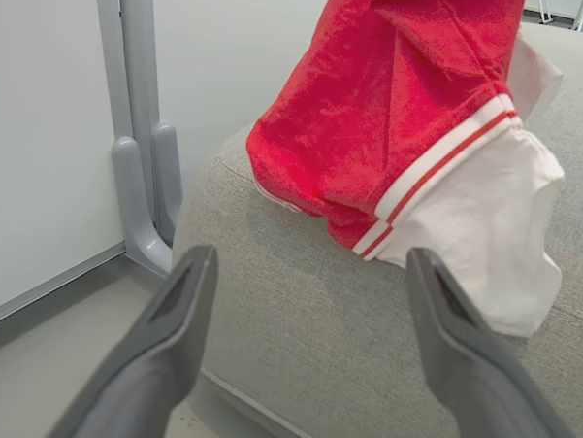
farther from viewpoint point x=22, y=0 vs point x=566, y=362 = point x=22, y=0
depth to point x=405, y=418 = 335 millimeters
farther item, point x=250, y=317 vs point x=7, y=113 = point x=7, y=113
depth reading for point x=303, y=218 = 360 millimeters
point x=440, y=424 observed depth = 319 millimeters
